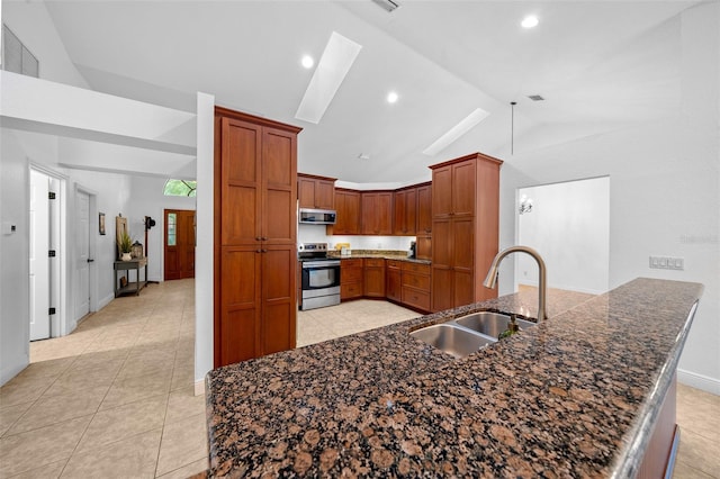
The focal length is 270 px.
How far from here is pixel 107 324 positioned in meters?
3.93

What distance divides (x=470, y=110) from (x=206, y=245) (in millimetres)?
4215

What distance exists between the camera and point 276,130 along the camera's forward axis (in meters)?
2.60

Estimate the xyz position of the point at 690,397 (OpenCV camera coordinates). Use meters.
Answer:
(2.78, 1.33, 2.26)

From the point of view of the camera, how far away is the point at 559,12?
2191 mm

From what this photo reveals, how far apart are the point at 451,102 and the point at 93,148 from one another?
507 centimetres

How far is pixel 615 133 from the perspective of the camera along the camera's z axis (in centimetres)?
279

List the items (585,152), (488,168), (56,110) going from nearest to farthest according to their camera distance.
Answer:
(56,110) → (585,152) → (488,168)

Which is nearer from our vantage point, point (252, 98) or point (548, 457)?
point (548, 457)

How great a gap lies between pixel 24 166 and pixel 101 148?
3.66 ft

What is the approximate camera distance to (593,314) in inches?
40.0

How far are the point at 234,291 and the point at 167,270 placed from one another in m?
6.43

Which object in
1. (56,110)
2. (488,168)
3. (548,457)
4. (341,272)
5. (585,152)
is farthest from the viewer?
(341,272)

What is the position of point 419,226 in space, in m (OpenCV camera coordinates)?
(1.15, -0.25, 5.21)

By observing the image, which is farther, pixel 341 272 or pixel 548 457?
pixel 341 272

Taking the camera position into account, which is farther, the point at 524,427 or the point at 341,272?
the point at 341,272

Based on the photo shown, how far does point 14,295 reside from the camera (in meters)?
2.58

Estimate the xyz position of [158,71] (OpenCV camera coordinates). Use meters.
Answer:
(-2.21, -1.84, 2.94)

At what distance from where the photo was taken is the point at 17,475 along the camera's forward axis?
60.6 inches

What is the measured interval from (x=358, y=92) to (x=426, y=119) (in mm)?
1318

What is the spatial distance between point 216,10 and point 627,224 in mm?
4520

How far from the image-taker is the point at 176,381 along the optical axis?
2.47m

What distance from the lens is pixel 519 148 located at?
16.6 feet
